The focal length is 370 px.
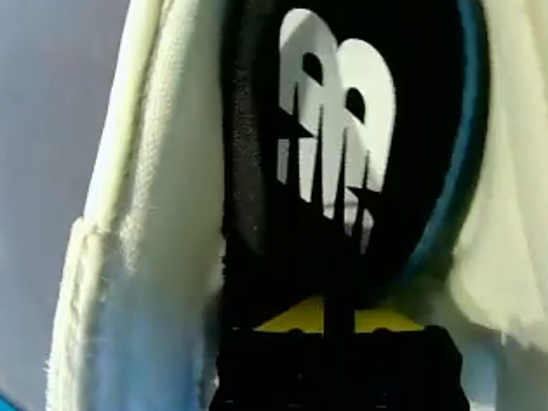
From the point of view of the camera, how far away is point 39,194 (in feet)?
0.595

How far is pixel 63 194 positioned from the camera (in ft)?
0.571

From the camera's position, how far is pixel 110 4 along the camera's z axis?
0.501 feet

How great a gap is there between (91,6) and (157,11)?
0.147 m

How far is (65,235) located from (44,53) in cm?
10.3

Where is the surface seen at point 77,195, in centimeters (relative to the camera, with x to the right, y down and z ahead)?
(-10.2, -0.1, 17.1)

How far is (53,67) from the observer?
0.169 metres

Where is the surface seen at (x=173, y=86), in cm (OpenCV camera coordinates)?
(-1.8, -2.0, 5.9)

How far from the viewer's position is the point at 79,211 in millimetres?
172

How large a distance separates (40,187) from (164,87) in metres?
0.169

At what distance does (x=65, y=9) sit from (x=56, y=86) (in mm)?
44

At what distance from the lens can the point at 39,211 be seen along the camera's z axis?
0.183 metres

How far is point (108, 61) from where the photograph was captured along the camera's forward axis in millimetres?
155

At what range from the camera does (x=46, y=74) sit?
6.73 inches
